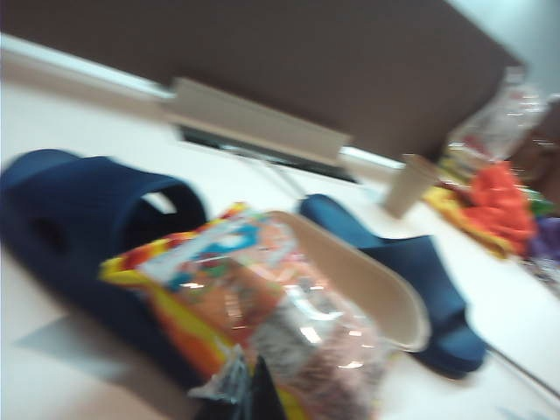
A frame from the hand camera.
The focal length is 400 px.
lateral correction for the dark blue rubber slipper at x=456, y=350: right
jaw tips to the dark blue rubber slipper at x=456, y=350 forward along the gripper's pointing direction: 0.218 m
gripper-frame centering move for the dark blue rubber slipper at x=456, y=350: 0.175 m to the right and 0.235 m down
